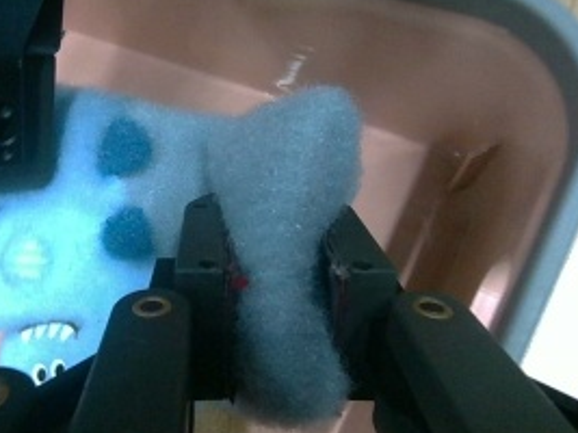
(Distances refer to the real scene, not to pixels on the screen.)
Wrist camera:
Let me check the distance from pixel column 111, row 31 to pixel column 271, row 79. A rough figure will do. Spell it out. -> Eight centimetres.
Quick one: depth of pixel column 527, row 130? A rough figure will do. Spell it out. -> Thirteen centimetres.
How much extra distance from the camera does pixel column 111, row 31 have compared with pixel column 107, row 187? A rough figure will do. Spell it out. -> Ten centimetres.
Seen from the camera, which is farther off, pixel column 405, row 22 or pixel column 416, row 408? -> Pixel column 405, row 22.
Any idea how far pixel column 107, row 187 is from pixel column 416, row 408? A rough figure will do. Spell it out. -> Nine centimetres.
Estimate how far from the lens pixel column 250, row 410 is. A rough figure will do. Spell it out. -> Eight centimetres.
What is the direct line distance between pixel column 527, row 130 and pixel column 405, row 22? A rough figure will do. Spell it out. -> Four centimetres.
